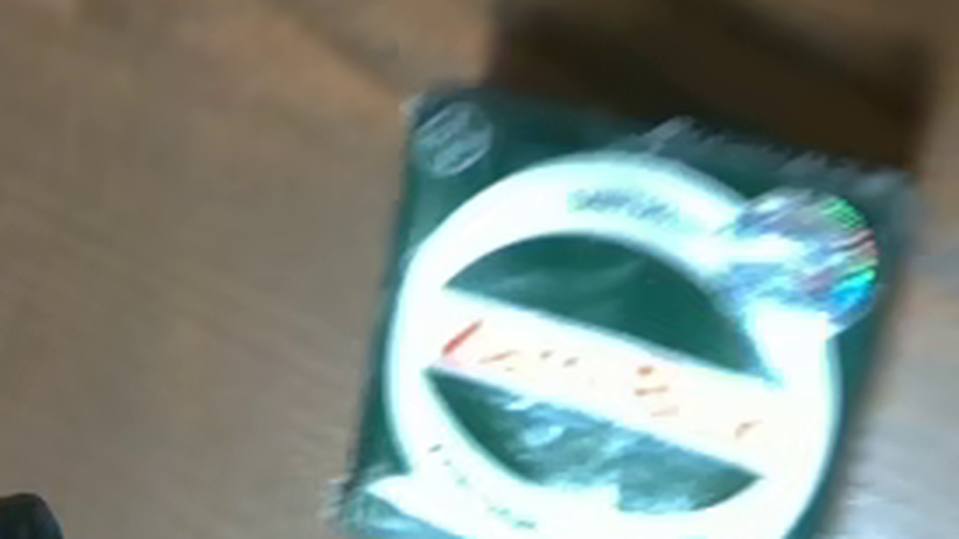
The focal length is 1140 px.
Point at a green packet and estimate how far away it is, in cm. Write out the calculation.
Position in the image: (642, 267)
Edges: (383, 313), (846, 427)
Size in the image = sqrt((846 - 383)**2 + (427 - 313)**2) = 477 px
Real size ~ 6.0 cm
Distance from the camera = focal length * real size / size in the image = 1140 * 6.0 / 477 = 14.3 cm
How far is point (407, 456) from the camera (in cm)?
14.9
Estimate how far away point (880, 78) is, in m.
0.15
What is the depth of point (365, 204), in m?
0.18
